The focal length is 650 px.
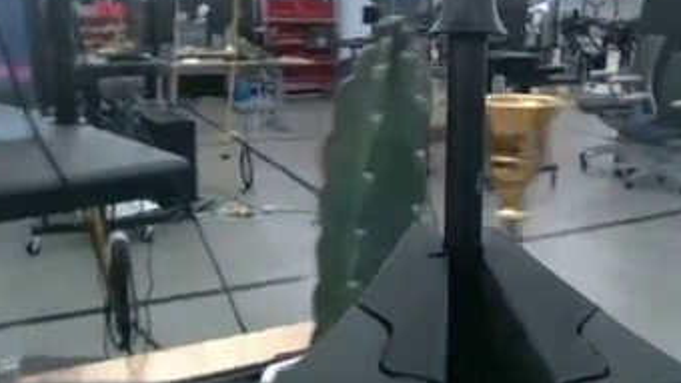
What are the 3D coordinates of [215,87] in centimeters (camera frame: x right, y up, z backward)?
(-97.7, 82.9, -523.3)

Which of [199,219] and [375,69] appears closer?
[375,69]

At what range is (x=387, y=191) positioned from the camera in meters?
0.38

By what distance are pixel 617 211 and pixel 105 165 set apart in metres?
3.38

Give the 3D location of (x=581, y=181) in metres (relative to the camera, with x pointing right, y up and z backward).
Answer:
(1.706, 0.070, -4.507)

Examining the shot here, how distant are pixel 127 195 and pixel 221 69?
13.430 feet

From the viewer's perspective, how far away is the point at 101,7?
4.64m

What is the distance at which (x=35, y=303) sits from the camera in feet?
9.56

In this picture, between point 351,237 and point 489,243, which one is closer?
point 489,243

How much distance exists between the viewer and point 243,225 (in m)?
3.78

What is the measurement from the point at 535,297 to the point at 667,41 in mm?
5100

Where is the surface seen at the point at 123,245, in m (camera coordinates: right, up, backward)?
(-0.449, -0.110, -1.419)

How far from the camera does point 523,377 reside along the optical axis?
6.8 centimetres

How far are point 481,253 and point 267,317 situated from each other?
2.67 m

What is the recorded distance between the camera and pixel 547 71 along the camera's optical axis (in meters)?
4.81

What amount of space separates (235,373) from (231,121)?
4583mm

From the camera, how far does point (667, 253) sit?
3140 mm

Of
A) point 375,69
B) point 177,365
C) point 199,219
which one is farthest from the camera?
point 199,219

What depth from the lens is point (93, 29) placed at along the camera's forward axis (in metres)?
4.51

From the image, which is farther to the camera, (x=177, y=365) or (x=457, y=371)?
(x=177, y=365)

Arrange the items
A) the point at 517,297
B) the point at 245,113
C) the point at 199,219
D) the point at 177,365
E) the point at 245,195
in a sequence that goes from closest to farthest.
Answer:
1. the point at 517,297
2. the point at 177,365
3. the point at 199,219
4. the point at 245,195
5. the point at 245,113

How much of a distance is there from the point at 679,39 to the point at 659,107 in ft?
1.67

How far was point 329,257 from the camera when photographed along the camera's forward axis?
1.298 ft
